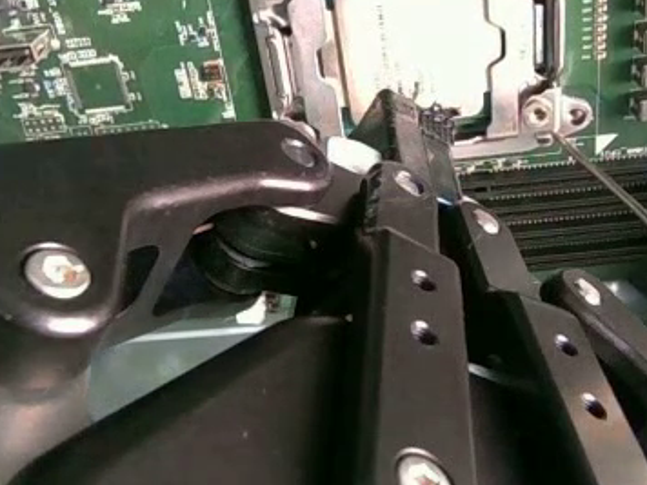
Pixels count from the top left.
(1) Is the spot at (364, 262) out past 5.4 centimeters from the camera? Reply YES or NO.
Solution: YES
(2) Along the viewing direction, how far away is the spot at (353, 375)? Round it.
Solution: Roughly 8 centimeters.
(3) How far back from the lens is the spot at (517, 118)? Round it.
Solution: Depth: 20 centimeters.
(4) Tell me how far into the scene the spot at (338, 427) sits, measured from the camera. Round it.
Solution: It's 8 centimeters away.
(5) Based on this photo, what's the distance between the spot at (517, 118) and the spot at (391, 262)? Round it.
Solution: Somewhere around 12 centimeters.
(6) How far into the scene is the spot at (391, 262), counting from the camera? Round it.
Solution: That's 10 centimeters.
